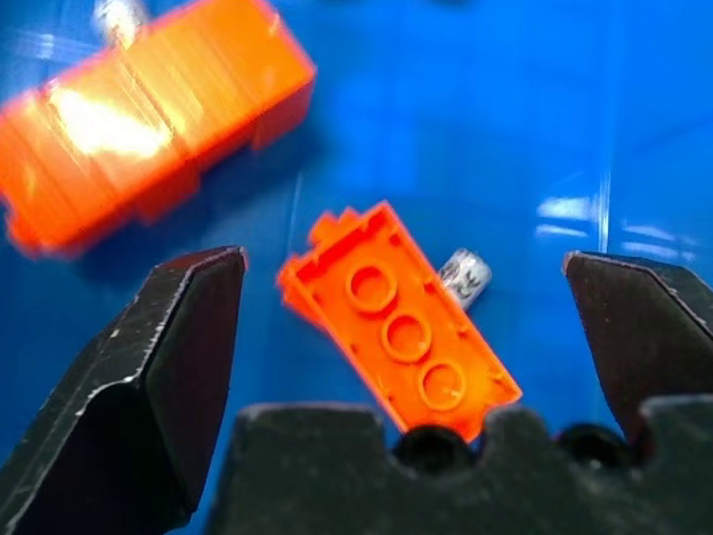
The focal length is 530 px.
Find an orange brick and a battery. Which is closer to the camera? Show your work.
Orange brick: pixel (401, 338), depth ≈ 12.5 cm
Battery: pixel (466, 276), depth ≈ 14.5 cm
Depths: 12.5 < 14.5
Closer: orange brick
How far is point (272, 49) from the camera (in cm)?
12.4
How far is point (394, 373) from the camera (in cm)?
12.3
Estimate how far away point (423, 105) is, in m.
0.159
